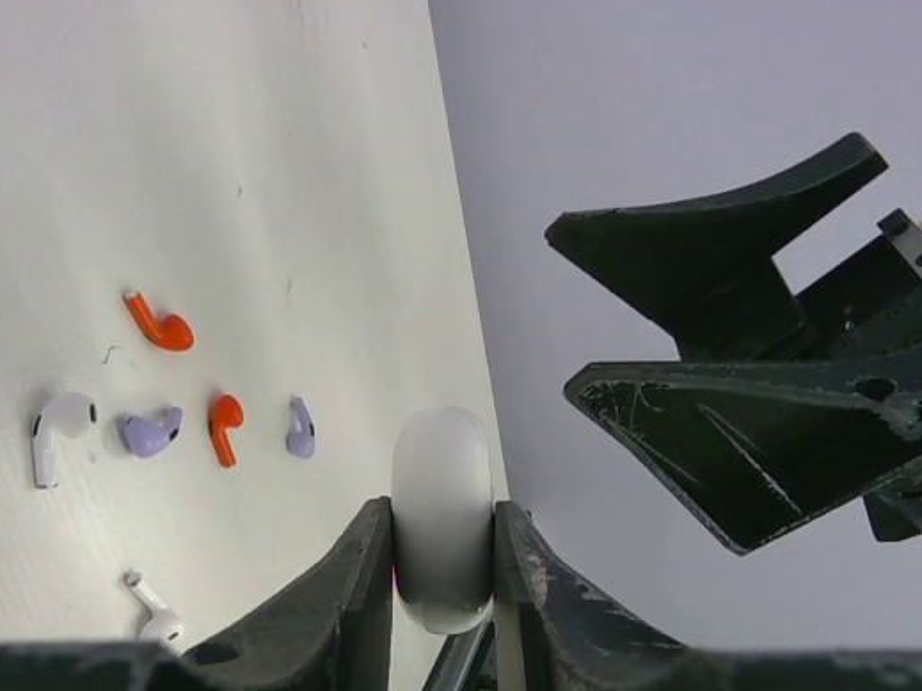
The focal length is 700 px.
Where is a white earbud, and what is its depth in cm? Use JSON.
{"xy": [70, 413], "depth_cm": 22.6}
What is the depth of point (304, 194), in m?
0.402
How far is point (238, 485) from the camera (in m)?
0.325
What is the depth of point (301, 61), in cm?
40.8
